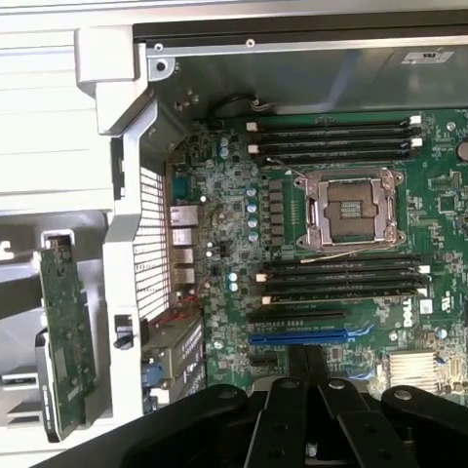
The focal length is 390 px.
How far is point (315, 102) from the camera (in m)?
0.332
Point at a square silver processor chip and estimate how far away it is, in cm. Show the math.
Position in the image: (351, 202)
Opposite edges: (306, 211), (395, 208)
Size in pixels = sqrt((395 - 306)**2 + (211 - 208)**2) = 89 px
Real size ~ 8.1 cm
Distance = focal length * real size / size in pixels = 390 * 8.1 / 89 = 35.5 cm
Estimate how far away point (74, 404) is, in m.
0.323
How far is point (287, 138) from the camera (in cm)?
35.3
